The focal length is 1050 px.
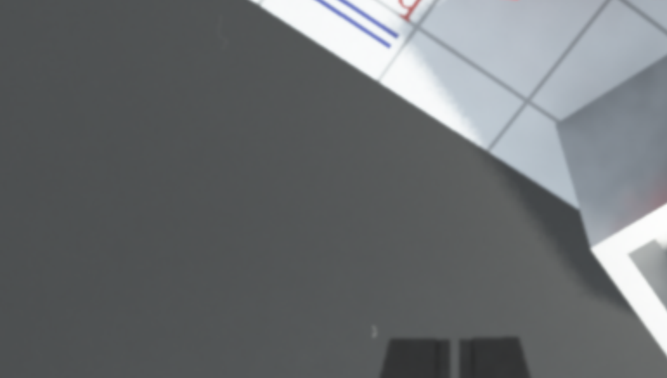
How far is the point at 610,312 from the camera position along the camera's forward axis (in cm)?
42.5

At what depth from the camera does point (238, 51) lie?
15.06 inches

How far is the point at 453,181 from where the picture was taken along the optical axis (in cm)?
40.1

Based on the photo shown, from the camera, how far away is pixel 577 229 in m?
0.41

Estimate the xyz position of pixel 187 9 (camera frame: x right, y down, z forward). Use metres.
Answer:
(-0.050, -0.062, 0.377)

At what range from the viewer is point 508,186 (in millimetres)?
401

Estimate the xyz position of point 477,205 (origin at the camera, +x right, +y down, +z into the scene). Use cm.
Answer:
(5.6, 0.6, 40.5)

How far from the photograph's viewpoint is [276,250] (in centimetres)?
42.0

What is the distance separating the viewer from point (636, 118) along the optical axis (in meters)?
0.35

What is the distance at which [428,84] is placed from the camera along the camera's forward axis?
38.1cm

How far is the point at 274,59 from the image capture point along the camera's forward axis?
38.3cm
